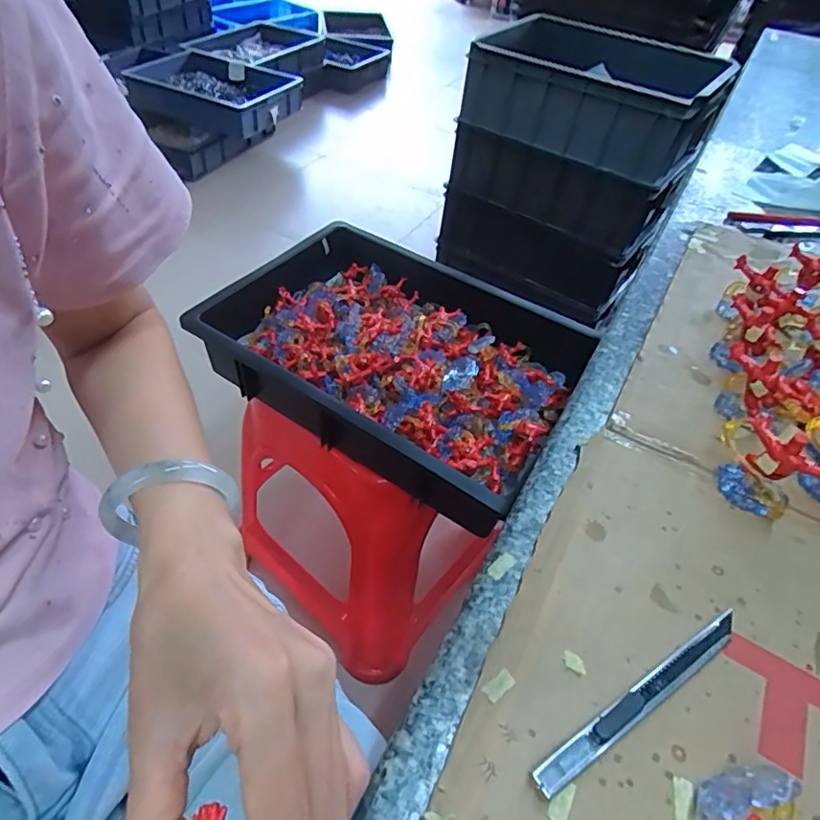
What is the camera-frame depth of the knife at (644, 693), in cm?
23.8
